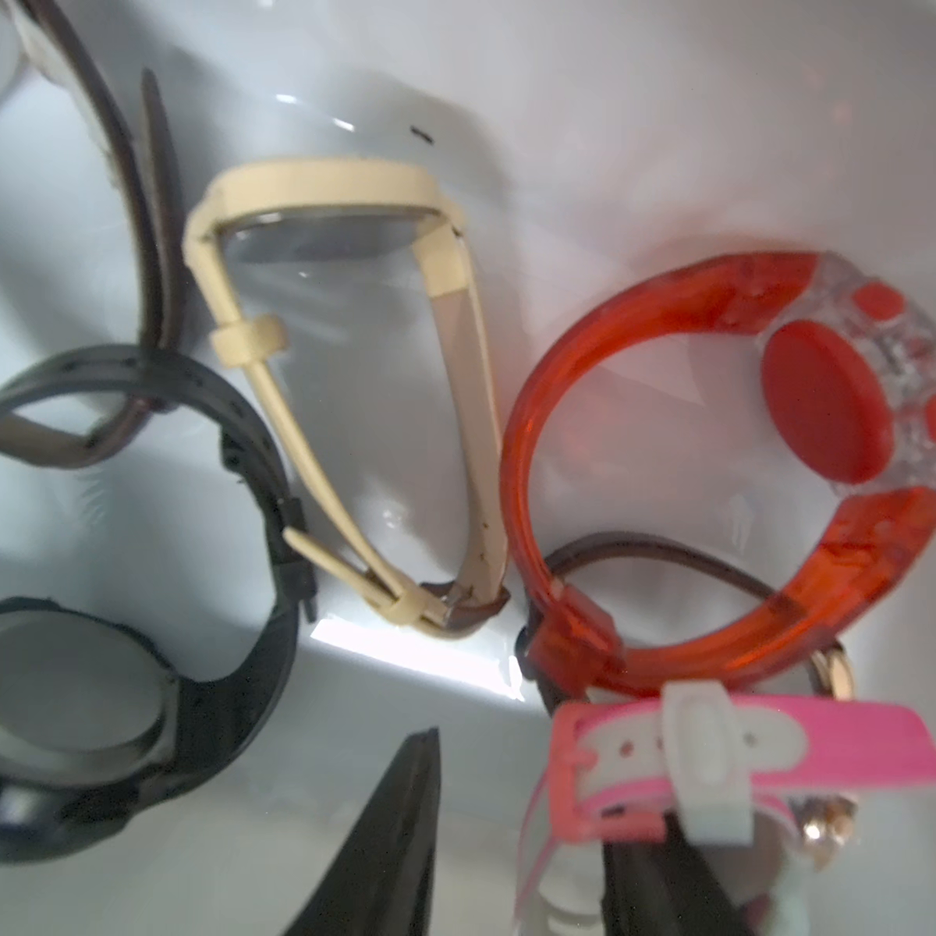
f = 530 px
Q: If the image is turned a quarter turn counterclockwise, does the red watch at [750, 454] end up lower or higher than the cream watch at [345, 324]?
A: Higher
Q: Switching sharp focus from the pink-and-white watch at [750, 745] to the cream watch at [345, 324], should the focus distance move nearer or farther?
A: Farther
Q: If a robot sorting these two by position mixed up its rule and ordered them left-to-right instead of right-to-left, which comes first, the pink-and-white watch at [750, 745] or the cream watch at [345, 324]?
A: The cream watch
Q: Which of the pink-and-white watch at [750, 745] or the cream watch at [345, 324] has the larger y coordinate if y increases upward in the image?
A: The cream watch
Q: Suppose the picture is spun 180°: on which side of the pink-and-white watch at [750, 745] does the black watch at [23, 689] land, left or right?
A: Right
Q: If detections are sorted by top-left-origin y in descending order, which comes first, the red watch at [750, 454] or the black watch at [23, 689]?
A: The black watch
